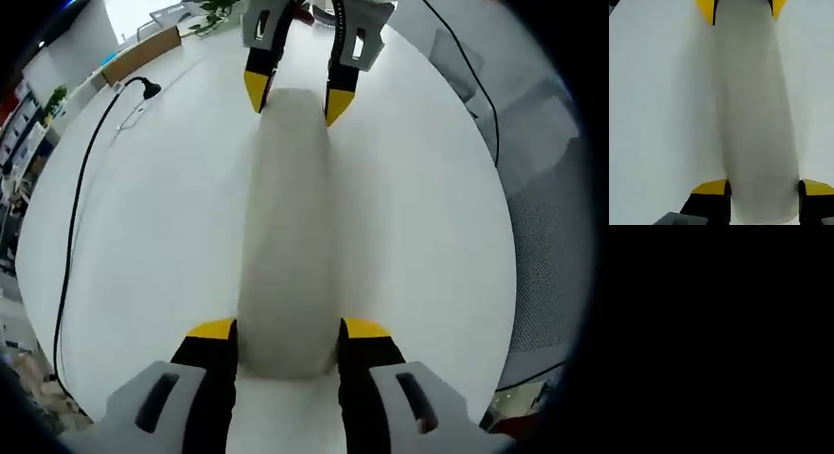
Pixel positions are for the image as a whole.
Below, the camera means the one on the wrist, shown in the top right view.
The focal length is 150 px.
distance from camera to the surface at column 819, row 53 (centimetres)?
13.5 cm

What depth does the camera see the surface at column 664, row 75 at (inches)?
6.0 in

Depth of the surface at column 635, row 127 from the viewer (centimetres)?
15.1 cm

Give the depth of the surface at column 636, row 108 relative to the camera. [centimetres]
15.4 cm

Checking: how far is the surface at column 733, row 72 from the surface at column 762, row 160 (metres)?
0.064 m

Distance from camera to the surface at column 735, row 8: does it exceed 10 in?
No

